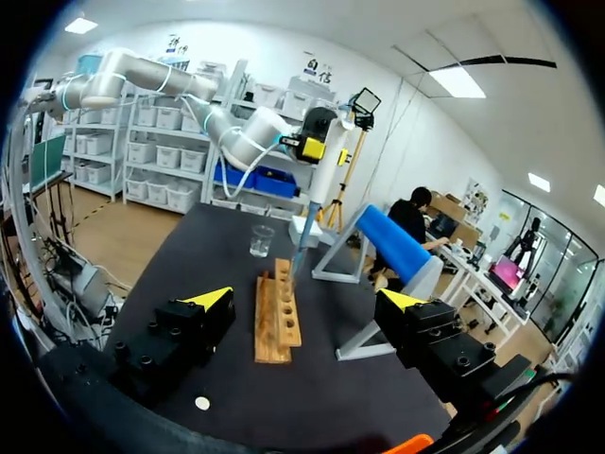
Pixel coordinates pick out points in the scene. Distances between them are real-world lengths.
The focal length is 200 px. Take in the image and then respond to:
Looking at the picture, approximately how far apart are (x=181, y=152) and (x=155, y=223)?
810 mm

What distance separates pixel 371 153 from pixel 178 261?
2666 millimetres

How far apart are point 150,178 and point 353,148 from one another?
8.561 feet

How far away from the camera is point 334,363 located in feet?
1.099

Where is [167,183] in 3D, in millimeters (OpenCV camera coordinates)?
(-1583, -442, 1844)

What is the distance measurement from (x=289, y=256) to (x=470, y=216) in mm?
4748

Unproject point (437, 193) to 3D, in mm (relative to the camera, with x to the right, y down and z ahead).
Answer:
(2180, -475, 2804)

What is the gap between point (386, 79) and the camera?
2.124 m

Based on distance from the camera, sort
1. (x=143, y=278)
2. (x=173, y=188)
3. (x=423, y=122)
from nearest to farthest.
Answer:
(x=143, y=278), (x=173, y=188), (x=423, y=122)

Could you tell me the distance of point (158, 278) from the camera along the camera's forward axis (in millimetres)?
369

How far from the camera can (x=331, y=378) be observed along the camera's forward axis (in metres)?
0.298

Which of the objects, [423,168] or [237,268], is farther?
[423,168]

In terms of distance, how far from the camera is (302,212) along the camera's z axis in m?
2.473

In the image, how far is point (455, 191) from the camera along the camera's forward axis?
314.0 cm

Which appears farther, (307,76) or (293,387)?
(307,76)

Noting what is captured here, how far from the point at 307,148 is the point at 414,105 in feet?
10.228

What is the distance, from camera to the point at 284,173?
8.006ft

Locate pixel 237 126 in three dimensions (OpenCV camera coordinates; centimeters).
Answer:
(-19.4, -26.9, 49.3)

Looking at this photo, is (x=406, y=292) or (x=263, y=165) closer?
(x=406, y=292)

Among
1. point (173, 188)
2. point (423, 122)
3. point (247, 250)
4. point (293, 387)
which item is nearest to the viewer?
point (293, 387)

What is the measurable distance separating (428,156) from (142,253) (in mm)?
3957

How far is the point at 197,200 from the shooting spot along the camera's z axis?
2.091 metres

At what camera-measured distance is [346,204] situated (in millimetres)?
2812
